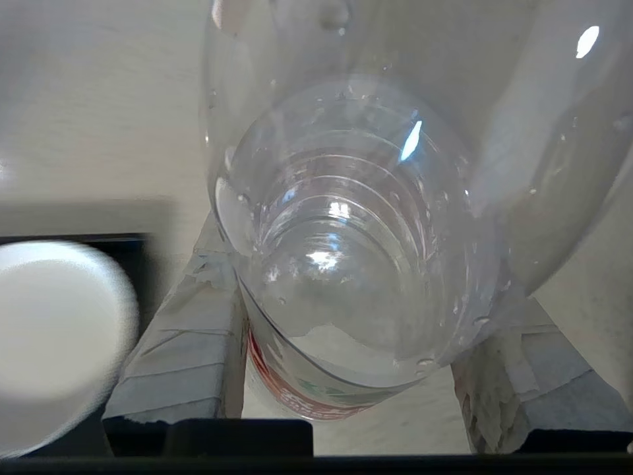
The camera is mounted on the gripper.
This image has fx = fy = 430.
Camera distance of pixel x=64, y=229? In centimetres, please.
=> 22.6
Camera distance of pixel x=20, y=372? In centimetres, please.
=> 17.8
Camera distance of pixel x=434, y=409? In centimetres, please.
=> 20.2
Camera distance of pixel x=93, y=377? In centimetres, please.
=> 18.0
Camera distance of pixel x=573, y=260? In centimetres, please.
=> 23.8
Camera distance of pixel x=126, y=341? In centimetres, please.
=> 19.6
